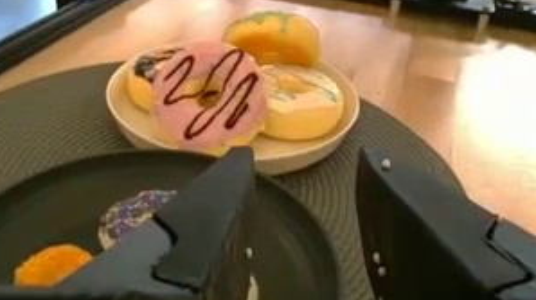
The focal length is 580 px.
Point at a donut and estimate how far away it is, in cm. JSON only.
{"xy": [207, 110], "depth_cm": 39.6}
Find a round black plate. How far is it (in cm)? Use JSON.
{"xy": [44, 212], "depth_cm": 31.6}
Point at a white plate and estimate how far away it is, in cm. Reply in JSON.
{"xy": [283, 157], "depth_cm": 37.6}
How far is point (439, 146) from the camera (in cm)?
44.9
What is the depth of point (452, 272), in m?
0.067
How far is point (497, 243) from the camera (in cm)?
6.8
